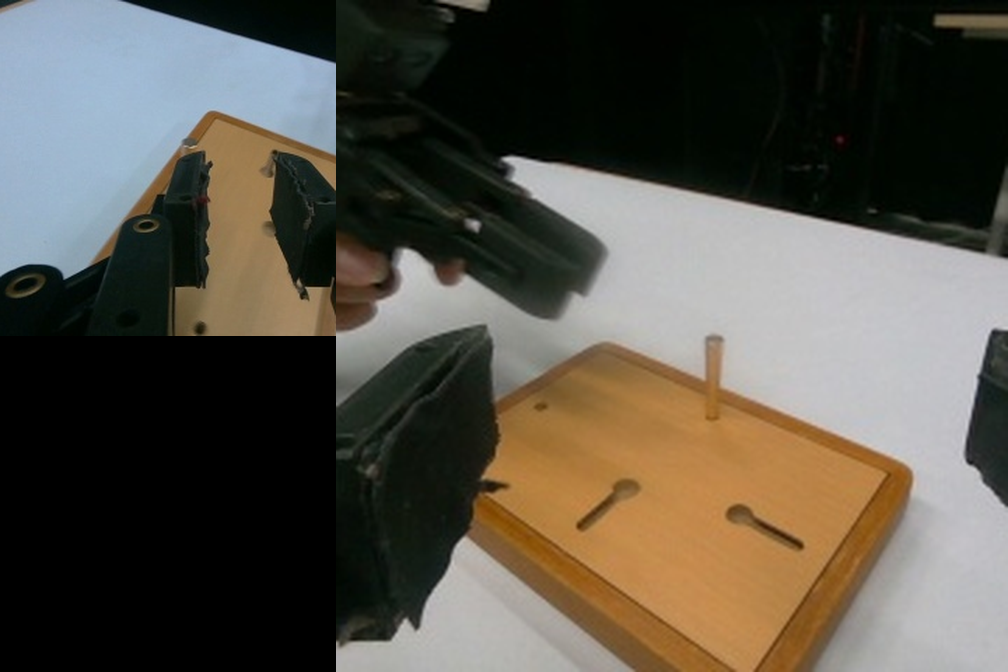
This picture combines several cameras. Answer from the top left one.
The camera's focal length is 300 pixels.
Q: The board at (245, 280) or point (129, 125), farther from camera?
A: point (129, 125)
Q: Tell me the distance between the camera and point (87, 35).
A: 14.5 inches
Q: At what distance from the camera does point (85, 35) appear?
A: 14.5 inches
Q: Which one is closer to the lens, point (24, 179) or point (63, 122), in this image?
A: point (24, 179)
